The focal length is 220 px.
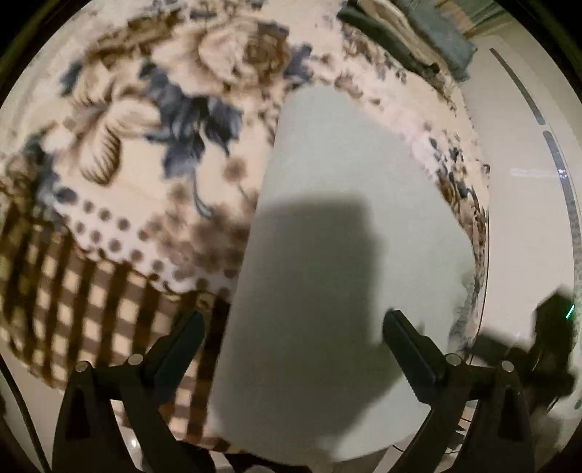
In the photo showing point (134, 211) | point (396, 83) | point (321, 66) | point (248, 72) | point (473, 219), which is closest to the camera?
point (134, 211)

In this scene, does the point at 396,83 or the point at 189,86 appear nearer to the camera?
the point at 189,86

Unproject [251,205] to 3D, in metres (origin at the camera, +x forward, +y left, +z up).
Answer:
(0.190, 0.038, 0.035)

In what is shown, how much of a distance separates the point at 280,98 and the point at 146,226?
192mm

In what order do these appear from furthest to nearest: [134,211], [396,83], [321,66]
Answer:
[396,83]
[321,66]
[134,211]

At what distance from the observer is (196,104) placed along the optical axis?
172 millimetres

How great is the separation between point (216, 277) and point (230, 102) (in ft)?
0.568

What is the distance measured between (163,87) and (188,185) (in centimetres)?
12.2

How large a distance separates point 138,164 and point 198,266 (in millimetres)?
106

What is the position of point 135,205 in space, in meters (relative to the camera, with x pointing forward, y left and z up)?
(0.147, 0.131, 0.034)

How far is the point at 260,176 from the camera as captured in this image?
0.196 m

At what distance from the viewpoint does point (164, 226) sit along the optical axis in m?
0.157

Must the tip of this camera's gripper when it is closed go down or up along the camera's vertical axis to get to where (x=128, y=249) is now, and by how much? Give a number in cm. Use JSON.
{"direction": "up", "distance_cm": 3.2}

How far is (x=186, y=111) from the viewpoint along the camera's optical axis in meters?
0.167

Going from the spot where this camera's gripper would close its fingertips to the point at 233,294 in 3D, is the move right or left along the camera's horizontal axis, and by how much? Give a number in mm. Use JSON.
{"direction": "left", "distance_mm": 51}

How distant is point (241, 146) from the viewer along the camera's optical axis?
0.190m

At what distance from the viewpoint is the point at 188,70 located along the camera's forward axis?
166mm

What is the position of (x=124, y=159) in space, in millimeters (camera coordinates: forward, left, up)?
(142, 149, 76)

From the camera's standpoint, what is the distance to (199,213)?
0.171m

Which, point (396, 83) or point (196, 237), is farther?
point (396, 83)

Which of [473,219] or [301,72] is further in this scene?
[473,219]

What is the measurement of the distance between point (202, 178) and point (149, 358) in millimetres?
152

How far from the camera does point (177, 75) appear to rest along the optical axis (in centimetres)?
16.1

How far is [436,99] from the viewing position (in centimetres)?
39.7

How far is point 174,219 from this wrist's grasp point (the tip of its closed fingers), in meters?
0.117

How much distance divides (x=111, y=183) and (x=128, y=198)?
24mm

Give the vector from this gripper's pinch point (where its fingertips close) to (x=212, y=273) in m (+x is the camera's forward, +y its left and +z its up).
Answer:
(0.041, 0.067, 0.012)
